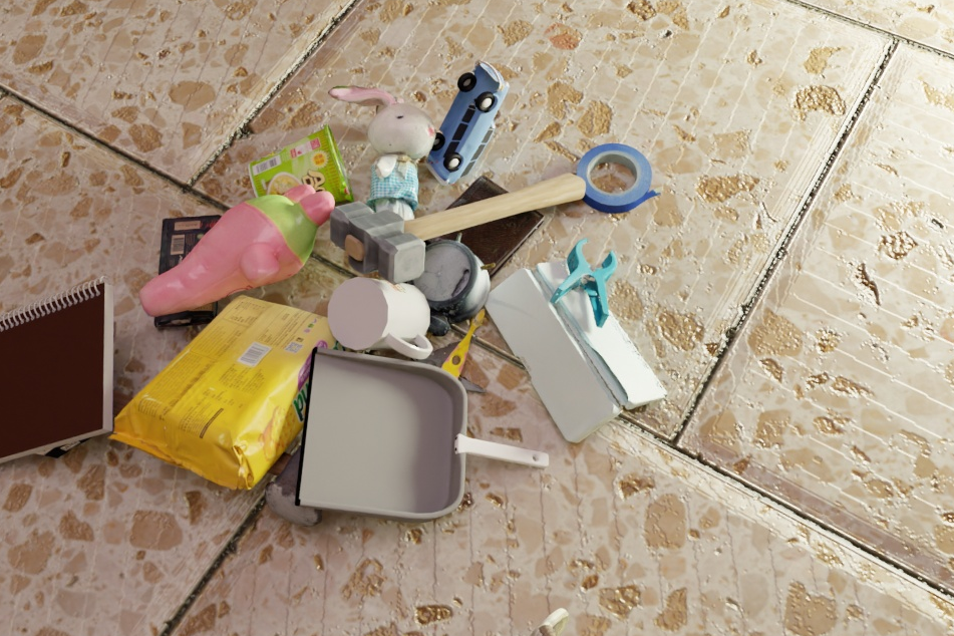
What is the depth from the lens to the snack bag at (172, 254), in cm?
110.6
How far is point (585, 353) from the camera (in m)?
0.97
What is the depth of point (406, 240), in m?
1.00
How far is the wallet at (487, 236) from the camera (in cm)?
109.5
